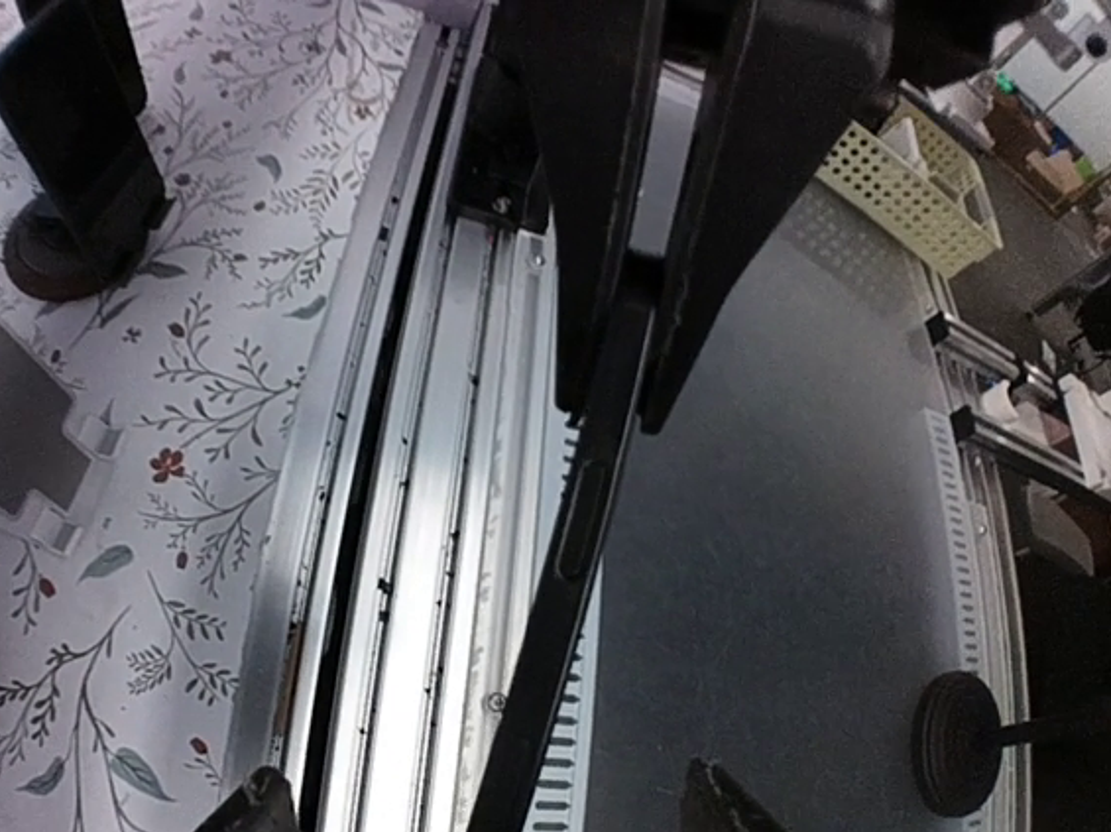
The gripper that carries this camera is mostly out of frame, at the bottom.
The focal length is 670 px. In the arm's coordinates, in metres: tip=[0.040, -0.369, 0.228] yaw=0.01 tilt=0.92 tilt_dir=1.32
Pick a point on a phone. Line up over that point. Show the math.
Phone: pixel (54, 89)
Where the gripper would land: (489, 802)
Offset right in the picture ~ -0.175 m
Offset up in the picture ~ 0.255 m
Picture right, in the arm's axes = (cos(yaw), sin(yaw)) = (cos(0.01), sin(0.01)) = (1.000, 0.010)
Picture up, in the arm's axes = (-sin(yaw), cos(yaw)) = (-0.010, 1.000)
Move = offset right * picture right + offset up * picture up = -0.175 * (1.000, 0.010) + 0.255 * (-0.010, 1.000) = (-0.178, 0.253) m
Target = tip + move = (0.040, -0.369) + (-0.178, 0.253) = (-0.138, -0.116) m
Distance to move = sqrt((-0.178)**2 + 0.253**2) = 0.309 m
Lined up to begin with (within 0.02 m)? 0.309 >= 0.02, so no
